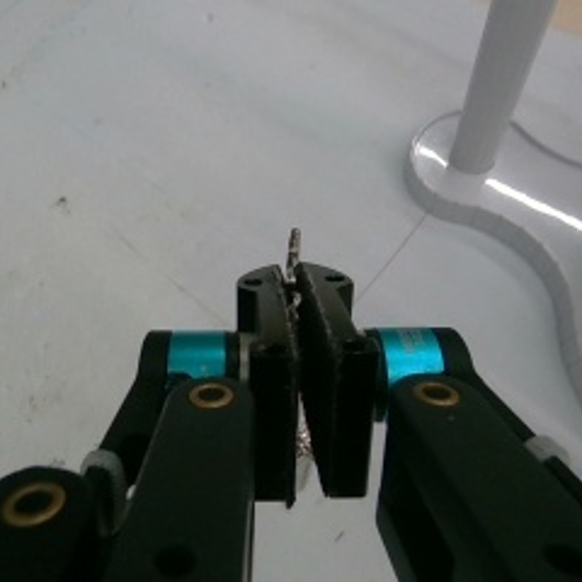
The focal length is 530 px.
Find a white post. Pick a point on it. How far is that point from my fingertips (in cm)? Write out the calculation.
Where the fingertips would meet: pixel (276, 321), depth ≈ 11.2 cm
White post: pixel (483, 134), depth ≈ 22.6 cm
Forward = object depth − fingertip depth = 22.6 − 11.2 = 11.4 cm
Right of the fingertips ≈ 9.9 cm
Down from the fingertips ≈ -7.4 cm
Distance = √(forward² + right² + down²) = √(11.4² + 9.9² + (-7.4)²) = 16.8 cm
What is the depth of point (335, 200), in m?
0.267
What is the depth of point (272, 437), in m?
0.082
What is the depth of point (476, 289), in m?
0.235
